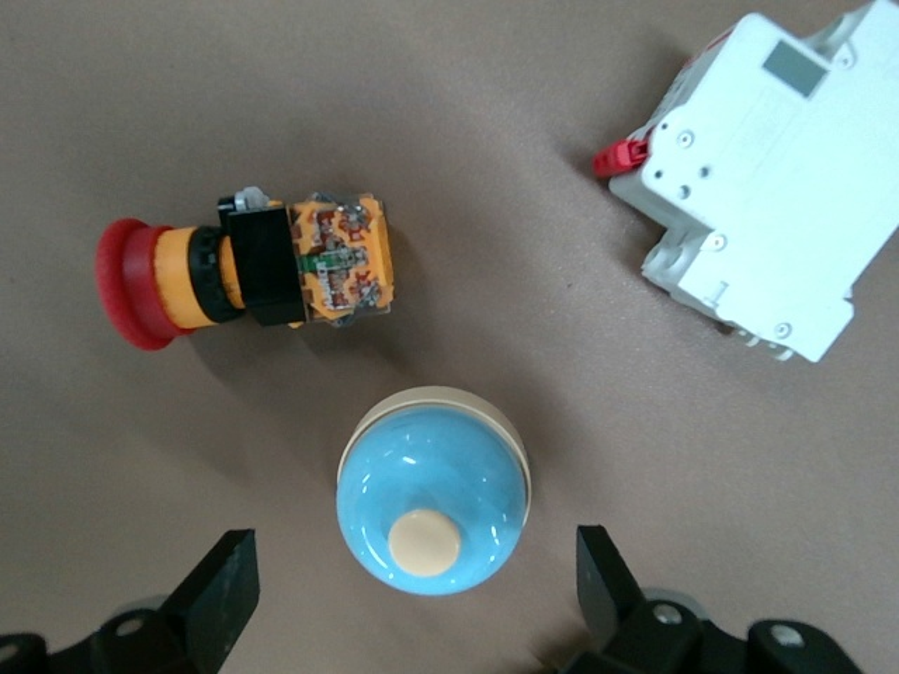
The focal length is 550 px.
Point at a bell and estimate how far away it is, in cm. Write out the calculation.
Pixel: (433, 492)
Endpoints: (433, 386), (433, 596)
Size in pixels = 596 - 386 = 210 px
Actual size ≈ 6.2 cm
Depth = focal length * actual size / size in pixels = 550 * 6.2 / 210 = 16.2 cm
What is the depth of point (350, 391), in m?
0.183
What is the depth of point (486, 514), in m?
0.151
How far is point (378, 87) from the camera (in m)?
0.162
